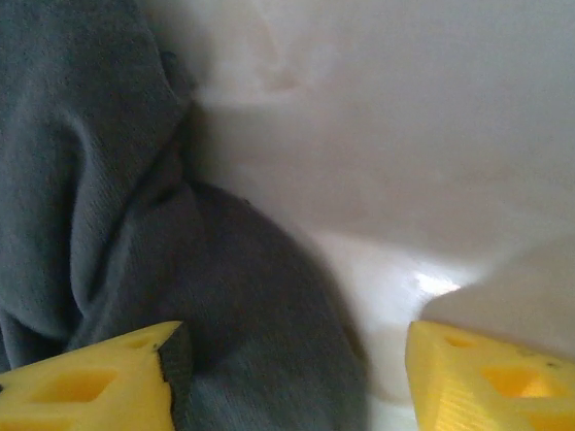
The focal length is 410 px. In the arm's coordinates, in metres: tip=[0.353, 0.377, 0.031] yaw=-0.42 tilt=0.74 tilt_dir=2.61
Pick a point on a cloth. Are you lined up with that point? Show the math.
Cloth: at (95, 242)
Going straight down, the gripper lands at: (309, 332)
Error right in the picture ≈ -0.039 m
Error up in the picture ≈ 0.022 m
Picture right, in the arm's axes = (cos(yaw), sin(yaw)) = (cos(-0.42), sin(-0.42)) = (0.913, -0.408)
Picture up, in the arm's axes = (-sin(yaw), cos(yaw)) = (0.408, 0.913)
Move = error right × picture right + error up × picture up = -0.039 × (0.913, -0.408) + 0.022 × (0.408, 0.913) = (-0.027, 0.036) m
Target = tip + move = (0.353, 0.377) + (-0.027, 0.036) = (0.326, 0.413) m
Distance to move = √((-0.027)² + 0.036²) = 0.045 m
Lined up (within 0.02 m)? 0.045 ≥ 0.02, so no
